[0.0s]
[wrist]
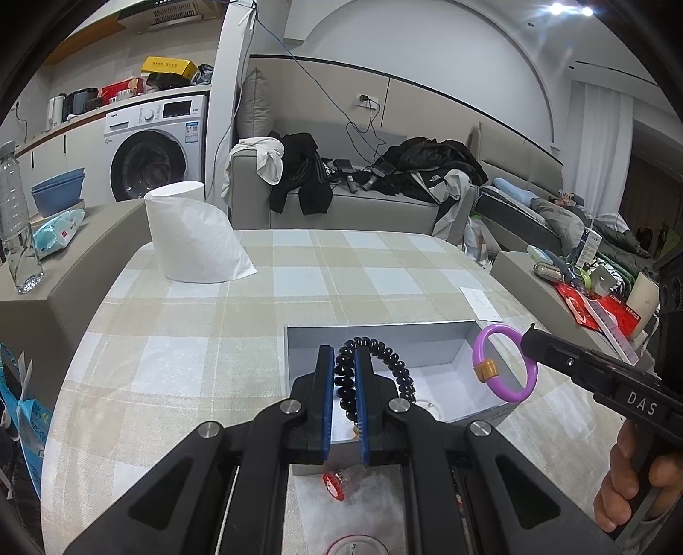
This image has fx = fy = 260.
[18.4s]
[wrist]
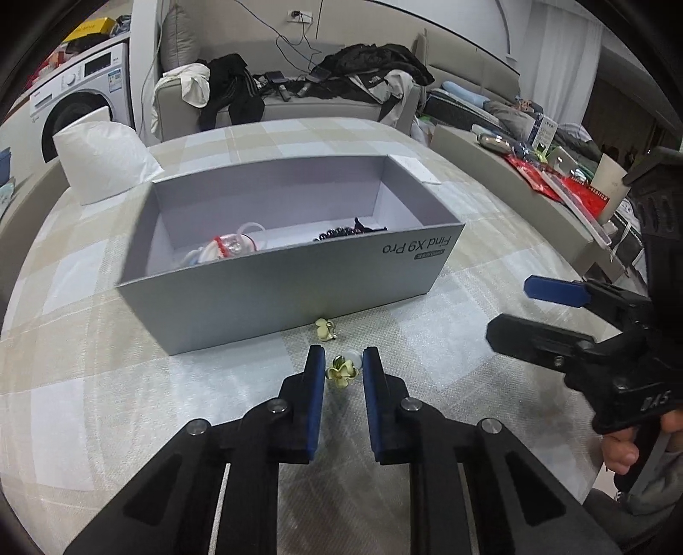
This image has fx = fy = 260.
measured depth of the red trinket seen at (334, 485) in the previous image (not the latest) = 5.4 inches
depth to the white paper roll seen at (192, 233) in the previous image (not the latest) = 11.7 inches
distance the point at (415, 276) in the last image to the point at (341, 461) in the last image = 4.5 inches
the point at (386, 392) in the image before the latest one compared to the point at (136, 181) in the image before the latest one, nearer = the point at (386, 392) in the image before the latest one
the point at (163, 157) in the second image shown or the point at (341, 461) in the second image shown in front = the point at (341, 461) in the second image shown
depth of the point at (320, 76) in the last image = 38.7 inches
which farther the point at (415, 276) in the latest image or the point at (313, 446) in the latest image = the point at (415, 276) in the latest image
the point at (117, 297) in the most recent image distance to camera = 5.7 inches
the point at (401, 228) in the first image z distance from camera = 52.5 inches
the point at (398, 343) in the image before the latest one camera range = 9.0 inches
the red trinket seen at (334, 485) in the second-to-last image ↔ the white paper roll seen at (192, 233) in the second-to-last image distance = 12.5 inches
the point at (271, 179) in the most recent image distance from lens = 6.8 inches
